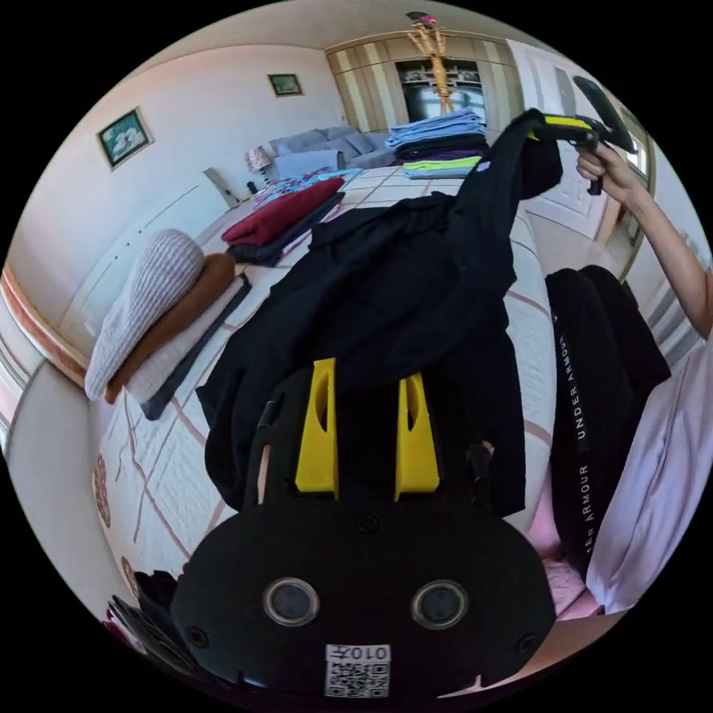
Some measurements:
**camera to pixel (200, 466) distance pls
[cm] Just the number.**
27.4

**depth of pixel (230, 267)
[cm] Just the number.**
41.1

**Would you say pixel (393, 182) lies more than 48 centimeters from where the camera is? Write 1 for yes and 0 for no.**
1

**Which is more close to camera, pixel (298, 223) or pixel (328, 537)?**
pixel (328, 537)

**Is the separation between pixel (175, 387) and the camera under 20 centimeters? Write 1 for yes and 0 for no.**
0

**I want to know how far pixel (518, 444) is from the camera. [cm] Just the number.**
18.8

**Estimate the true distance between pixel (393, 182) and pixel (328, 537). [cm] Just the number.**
113.7

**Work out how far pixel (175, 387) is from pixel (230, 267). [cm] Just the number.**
31.2

